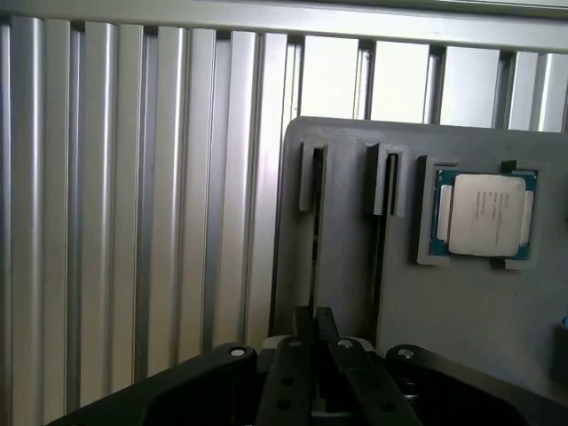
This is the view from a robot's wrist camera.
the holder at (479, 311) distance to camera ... 197 millimetres
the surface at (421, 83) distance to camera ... 194 millimetres
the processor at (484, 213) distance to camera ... 179 millimetres
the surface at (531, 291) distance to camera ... 196 millimetres
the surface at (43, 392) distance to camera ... 205 millimetres
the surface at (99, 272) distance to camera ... 201 millimetres
